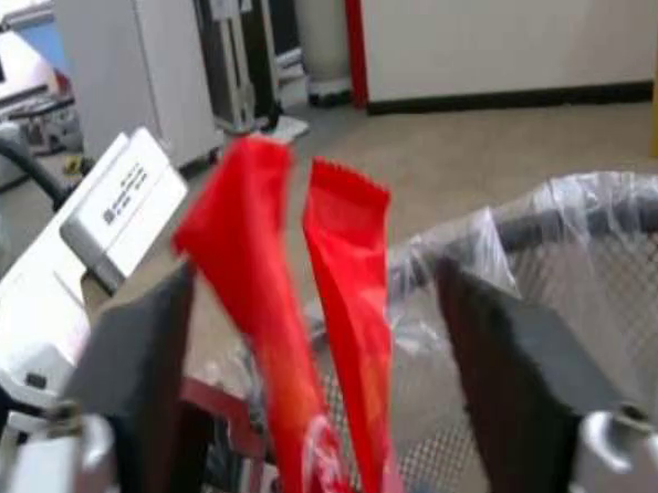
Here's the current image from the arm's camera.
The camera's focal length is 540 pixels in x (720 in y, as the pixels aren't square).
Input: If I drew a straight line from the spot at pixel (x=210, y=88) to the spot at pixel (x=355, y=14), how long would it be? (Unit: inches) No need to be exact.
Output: 27 in
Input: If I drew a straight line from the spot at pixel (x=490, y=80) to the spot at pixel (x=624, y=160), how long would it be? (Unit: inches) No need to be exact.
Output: 27 in
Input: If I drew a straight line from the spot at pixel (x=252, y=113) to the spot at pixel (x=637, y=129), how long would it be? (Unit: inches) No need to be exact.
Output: 60 in
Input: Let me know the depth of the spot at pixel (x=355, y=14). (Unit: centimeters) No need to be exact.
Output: 245 cm
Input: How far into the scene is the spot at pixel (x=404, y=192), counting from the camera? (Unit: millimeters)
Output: 1565 mm
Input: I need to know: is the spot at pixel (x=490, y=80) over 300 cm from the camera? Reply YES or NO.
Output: NO
